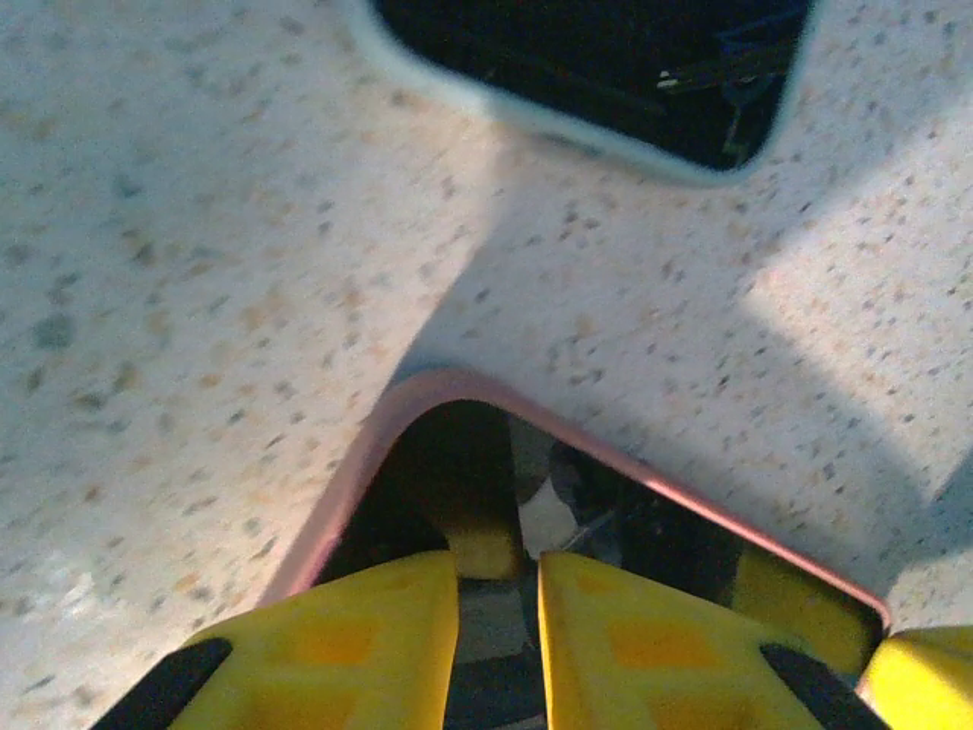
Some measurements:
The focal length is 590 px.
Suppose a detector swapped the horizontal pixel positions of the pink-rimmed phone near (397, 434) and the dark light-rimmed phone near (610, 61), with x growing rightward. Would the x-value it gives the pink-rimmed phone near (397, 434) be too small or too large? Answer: Too large.
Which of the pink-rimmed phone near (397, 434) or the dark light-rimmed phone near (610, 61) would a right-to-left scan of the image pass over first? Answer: The dark light-rimmed phone.
